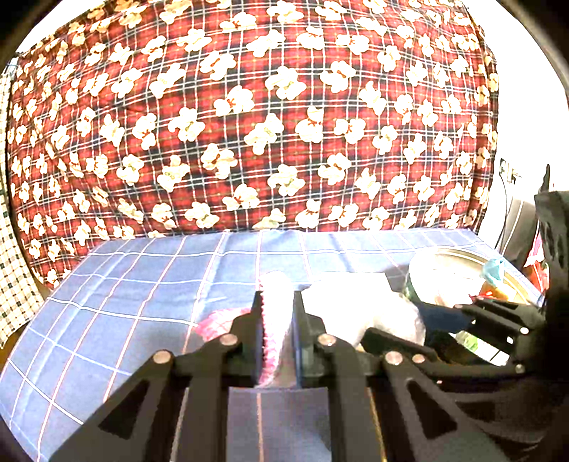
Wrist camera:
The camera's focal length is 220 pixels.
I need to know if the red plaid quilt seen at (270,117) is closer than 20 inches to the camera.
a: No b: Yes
b
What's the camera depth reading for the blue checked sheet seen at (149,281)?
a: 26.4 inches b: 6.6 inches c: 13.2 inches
c
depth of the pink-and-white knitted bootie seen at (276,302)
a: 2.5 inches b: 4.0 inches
b
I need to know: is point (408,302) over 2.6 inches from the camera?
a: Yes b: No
a
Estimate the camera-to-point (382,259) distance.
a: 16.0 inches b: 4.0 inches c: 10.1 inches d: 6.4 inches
a
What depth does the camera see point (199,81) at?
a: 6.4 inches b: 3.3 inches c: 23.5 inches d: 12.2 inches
d
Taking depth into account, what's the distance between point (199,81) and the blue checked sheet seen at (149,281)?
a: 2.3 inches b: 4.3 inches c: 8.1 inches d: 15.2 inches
d
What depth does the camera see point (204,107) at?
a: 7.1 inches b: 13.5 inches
b
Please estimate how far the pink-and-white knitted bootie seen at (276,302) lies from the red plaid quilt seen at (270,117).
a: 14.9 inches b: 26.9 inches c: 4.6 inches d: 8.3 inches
a
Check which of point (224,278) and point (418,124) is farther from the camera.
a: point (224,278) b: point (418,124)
b
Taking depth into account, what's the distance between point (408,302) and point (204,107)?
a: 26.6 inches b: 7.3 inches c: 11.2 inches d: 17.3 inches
d
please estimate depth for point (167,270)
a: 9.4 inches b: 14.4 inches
b
